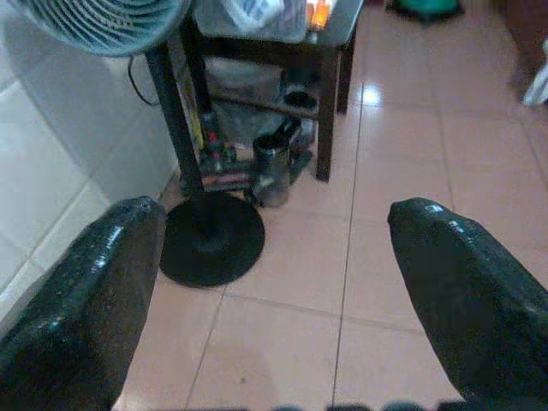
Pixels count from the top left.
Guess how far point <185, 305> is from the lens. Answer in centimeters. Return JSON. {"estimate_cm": 83.7}
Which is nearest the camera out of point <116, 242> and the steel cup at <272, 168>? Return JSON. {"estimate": "point <116, 242>"}
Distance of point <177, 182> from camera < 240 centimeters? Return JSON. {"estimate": true}
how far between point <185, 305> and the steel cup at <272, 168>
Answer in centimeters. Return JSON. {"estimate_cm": 40.0}
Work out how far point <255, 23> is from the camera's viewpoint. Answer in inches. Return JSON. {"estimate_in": 27.7}
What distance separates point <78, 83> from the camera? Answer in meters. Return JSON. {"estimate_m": 0.646}
